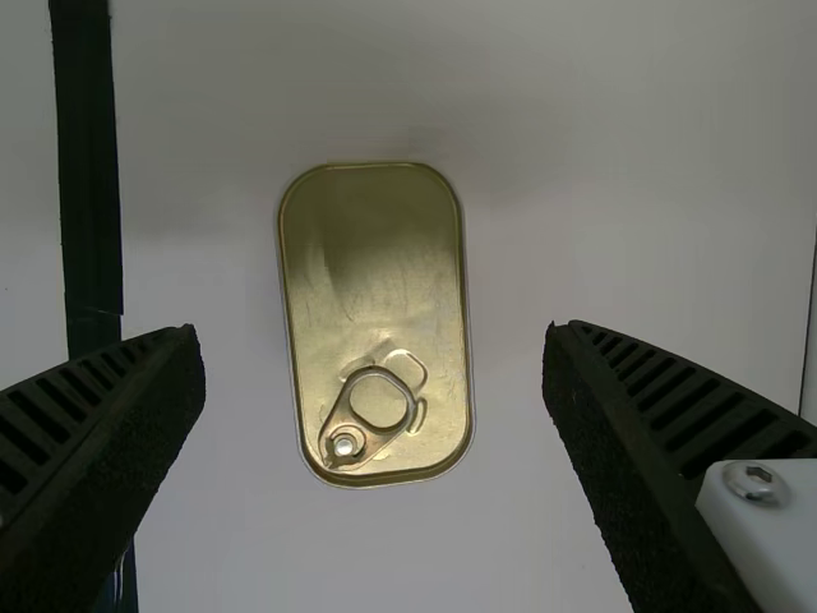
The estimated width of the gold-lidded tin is 5.4 centimetres.
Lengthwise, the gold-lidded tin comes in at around 9.7 centimetres.
